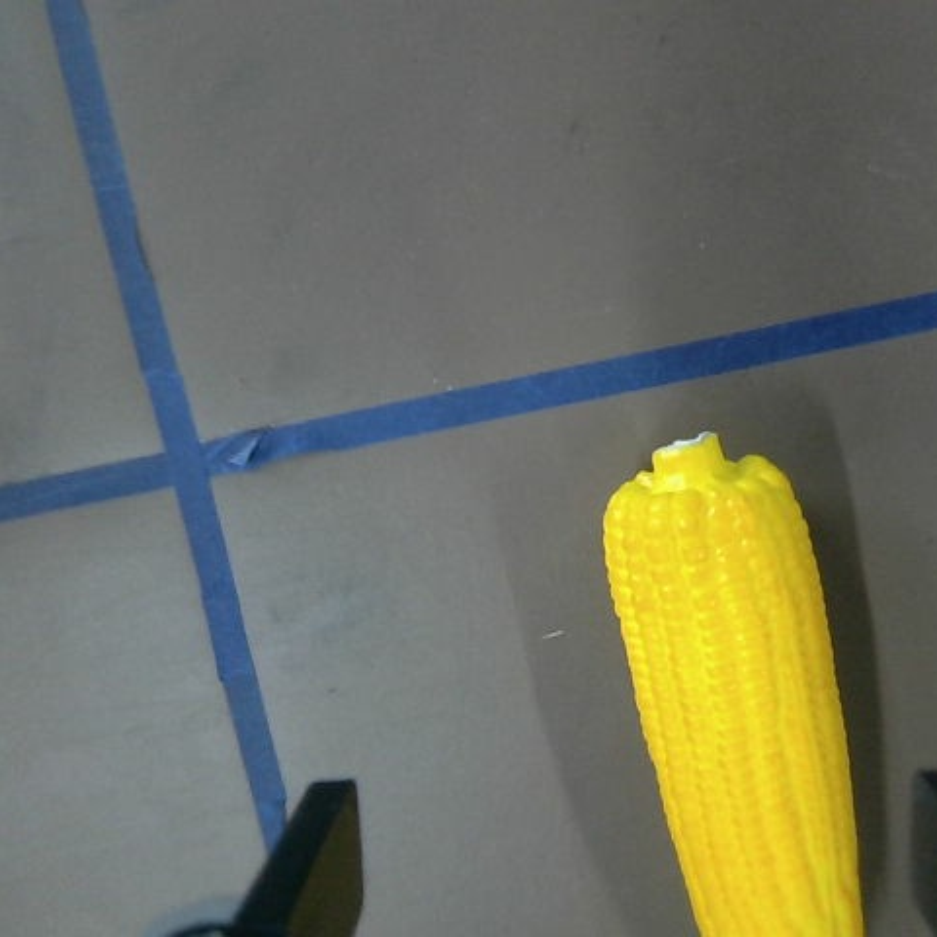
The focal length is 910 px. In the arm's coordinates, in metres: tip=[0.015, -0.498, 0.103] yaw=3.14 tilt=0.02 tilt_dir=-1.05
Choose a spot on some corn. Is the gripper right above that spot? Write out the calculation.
Corn: at (717, 594)
Spot straight below the gripper: (611, 647)
Gap right in the picture ~ 0.023 m
Gap up in the picture ~ 0.025 m
Picture right, in the arm's axes = (cos(yaw), sin(yaw)) = (cos(3.14), sin(3.14)) = (-1.000, 0.002)
Picture up, in the arm's axes = (-sin(yaw), cos(yaw)) = (-0.002, -1.000)
Move = gap right * picture right + gap up * picture up = 0.023 * (-1.000, 0.002) + 0.025 * (-0.002, -1.000) = (-0.023, -0.025) m
New position = tip + move = (0.015, -0.498) + (-0.023, -0.025) = (-0.008, -0.523) m
Distance to move = sqrt((-0.023)**2 + (-0.025)**2) = 0.034 m
Lined up (within 0.02 m)? 0.034 >= 0.02, so no
